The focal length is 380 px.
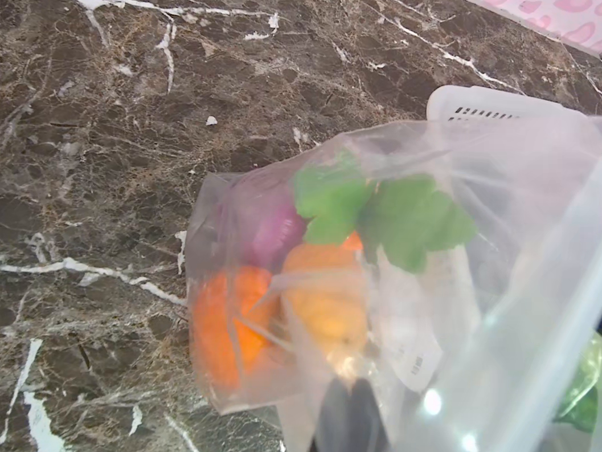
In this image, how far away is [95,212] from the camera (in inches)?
12.53

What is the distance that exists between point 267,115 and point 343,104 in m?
0.09

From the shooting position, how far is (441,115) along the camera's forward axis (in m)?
0.34

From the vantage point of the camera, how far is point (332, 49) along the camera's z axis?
1.436 ft

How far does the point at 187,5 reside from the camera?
386 millimetres

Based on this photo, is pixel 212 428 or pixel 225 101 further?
pixel 225 101

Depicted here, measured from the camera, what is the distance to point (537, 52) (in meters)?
0.60

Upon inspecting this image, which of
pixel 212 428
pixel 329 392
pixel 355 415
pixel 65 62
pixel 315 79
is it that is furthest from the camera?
pixel 315 79

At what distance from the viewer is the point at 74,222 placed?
31.2 cm

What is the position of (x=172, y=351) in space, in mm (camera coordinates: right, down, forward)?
(-94, 86, 315)

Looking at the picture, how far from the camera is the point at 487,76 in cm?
53.0

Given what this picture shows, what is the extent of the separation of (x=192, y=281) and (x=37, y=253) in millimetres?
105

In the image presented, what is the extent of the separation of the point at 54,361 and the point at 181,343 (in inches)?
3.10

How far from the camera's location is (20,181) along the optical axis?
0.31 metres

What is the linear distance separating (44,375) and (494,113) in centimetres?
42.9

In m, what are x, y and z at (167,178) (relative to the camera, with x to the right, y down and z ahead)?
(-0.111, -0.040, 0.341)

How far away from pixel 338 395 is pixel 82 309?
267 mm

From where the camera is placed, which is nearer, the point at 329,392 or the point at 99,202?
the point at 329,392

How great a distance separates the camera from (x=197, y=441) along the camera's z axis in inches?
12.12

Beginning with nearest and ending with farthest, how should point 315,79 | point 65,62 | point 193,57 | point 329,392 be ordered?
point 329,392, point 65,62, point 193,57, point 315,79

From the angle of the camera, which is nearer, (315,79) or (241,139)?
(241,139)

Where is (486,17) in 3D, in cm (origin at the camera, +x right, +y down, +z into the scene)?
(30.4, -32.0, 56.7)

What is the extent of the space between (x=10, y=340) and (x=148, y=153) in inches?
5.93
